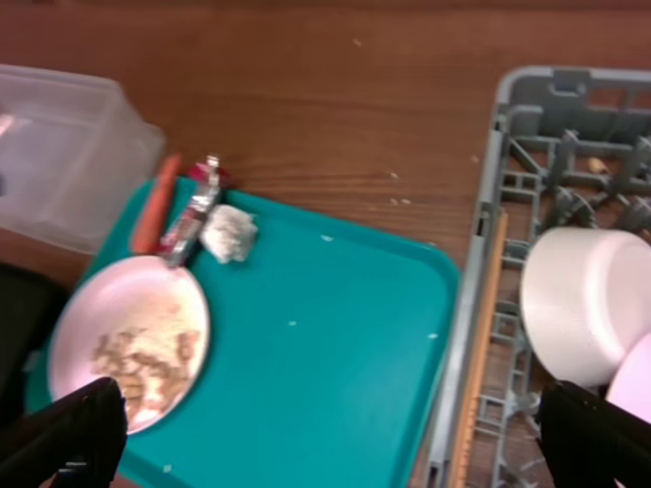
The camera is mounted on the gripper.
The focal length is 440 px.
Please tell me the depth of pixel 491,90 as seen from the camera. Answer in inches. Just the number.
19.3
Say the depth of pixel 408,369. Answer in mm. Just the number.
397
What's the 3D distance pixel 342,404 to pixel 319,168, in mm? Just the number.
259
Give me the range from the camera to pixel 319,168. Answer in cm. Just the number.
51.1
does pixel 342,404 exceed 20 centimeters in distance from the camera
yes
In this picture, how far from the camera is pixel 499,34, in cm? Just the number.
51.9
